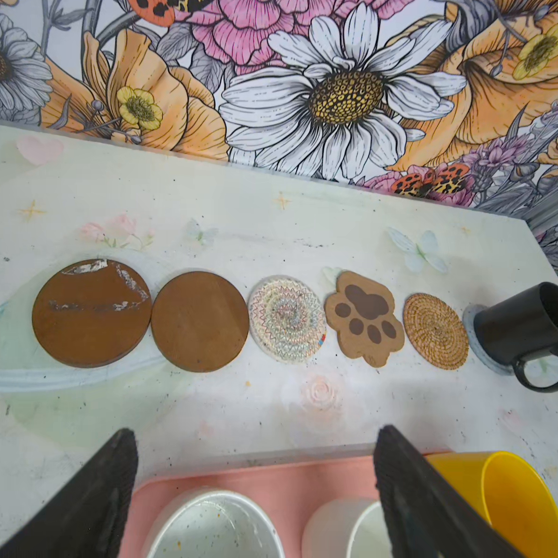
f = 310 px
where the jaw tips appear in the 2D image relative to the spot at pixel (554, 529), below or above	above
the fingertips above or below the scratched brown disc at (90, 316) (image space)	below
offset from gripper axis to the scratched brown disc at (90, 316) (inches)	6.5 to the left / 3.7 down
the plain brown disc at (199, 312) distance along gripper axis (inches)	9.2
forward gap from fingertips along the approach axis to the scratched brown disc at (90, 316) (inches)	8.0
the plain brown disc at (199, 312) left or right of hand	left
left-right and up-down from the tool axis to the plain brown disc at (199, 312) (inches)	2.4 to the left / 4.4 down
